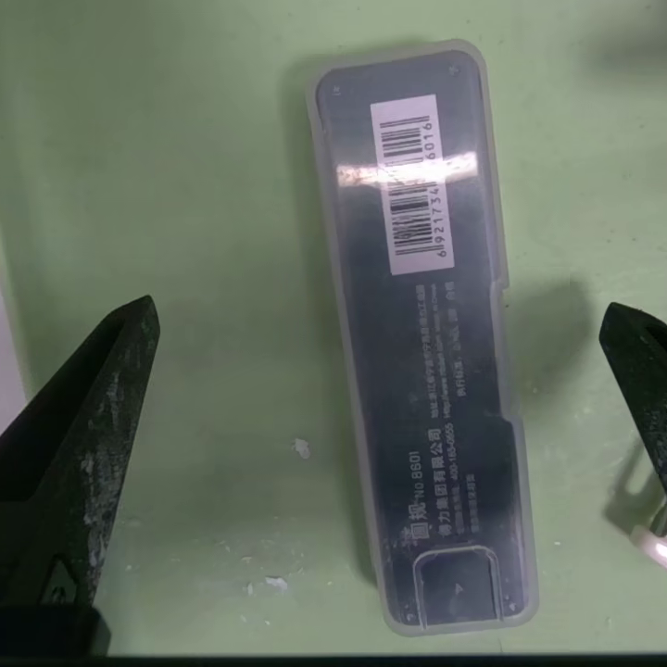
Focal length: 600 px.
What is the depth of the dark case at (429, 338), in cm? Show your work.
Physical span: about 3.4 cm
Edges: (343, 348), (503, 331)
Apparent span = sqrt((503 - 343)^2 + (348 - 331)^2) = 161 px
Depth = focal length * physical span / apparent span = 600 * 3.4 / 161 = 12.7 cm
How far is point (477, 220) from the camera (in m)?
0.122
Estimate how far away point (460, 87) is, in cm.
11.9
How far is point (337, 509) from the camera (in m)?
0.146
